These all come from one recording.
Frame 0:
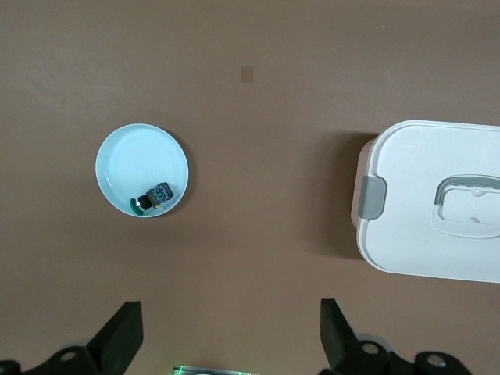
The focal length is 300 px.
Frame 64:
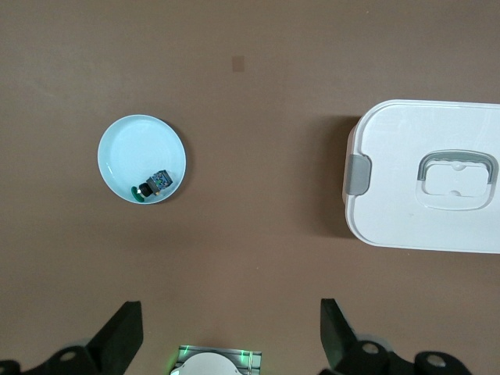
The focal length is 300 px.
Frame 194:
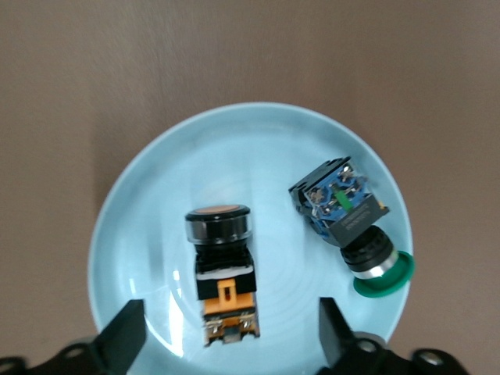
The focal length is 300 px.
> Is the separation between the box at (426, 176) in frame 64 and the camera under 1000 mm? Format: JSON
{"result": true}
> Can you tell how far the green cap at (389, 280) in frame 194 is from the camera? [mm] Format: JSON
{"result_mm": 173}
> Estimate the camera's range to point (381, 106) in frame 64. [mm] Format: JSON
{"result_mm": 460}
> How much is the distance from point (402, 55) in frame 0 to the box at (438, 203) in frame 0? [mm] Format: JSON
{"result_mm": 293}
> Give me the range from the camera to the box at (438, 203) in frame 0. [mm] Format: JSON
{"result_mm": 448}
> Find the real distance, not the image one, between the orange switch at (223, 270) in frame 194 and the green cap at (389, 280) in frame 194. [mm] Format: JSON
{"result_mm": 98}
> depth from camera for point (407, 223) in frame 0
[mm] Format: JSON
{"result_mm": 454}
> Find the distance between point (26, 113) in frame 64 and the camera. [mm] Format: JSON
{"result_mm": 631}
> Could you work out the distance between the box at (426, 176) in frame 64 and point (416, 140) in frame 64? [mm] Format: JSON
{"result_mm": 60}
